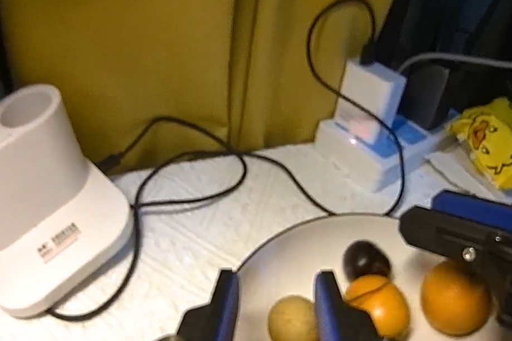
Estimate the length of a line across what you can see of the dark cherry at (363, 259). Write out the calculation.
Real size ≈ 2.5 cm
Opposite edges: (342, 262), (387, 257)
Size in pixels = √((387 - 342)² + (262 - 257)²) = 45 px
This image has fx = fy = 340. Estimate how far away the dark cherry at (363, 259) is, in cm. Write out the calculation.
Distance from the camera = focal length × real size / size in pixels = 340 × 2.5 / 45 = 18.9 cm
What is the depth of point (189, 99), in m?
0.230
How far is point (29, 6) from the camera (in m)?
0.128
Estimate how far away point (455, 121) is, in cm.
27.0
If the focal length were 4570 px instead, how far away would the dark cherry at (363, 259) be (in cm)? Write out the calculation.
Distance from the camera = focal length × real size / size in pixels = 4570 × 2.5 / 45 = 253.9 cm
